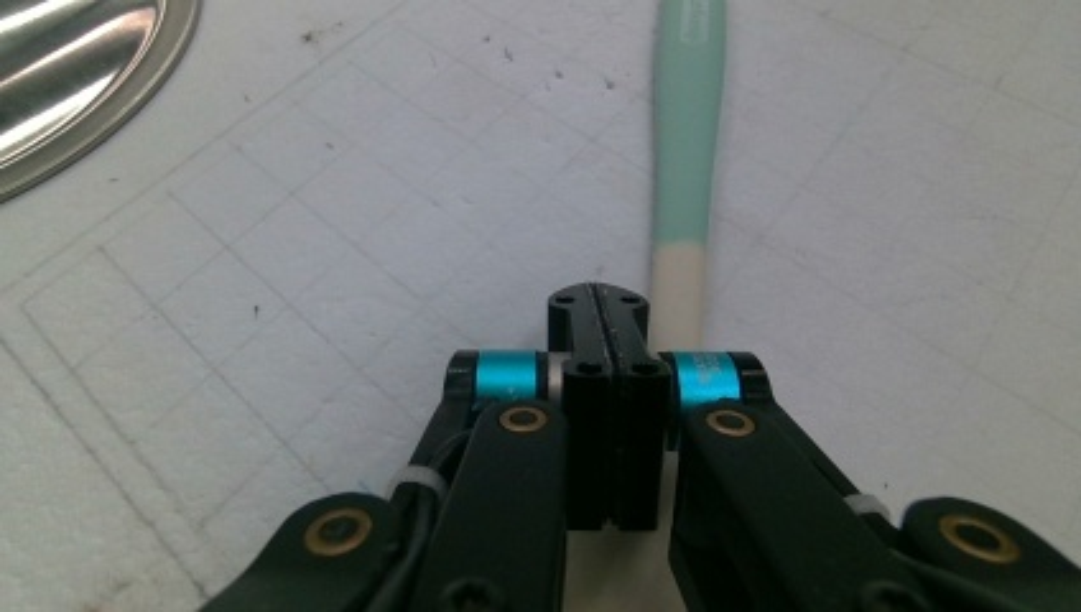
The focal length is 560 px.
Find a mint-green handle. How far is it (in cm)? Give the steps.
Pixel: (689, 72)
Endpoints: (655, 120), (716, 123)
Span in the image = √((716 − 655)² + (123 − 120)²) = 61 px
True span ≈ 1.5 cm
Depth = focal length × true span / span in the image = 560 × 1.5 / 61 = 13.8 cm
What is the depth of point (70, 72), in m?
0.151
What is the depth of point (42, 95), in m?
0.147
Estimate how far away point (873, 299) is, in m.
0.118
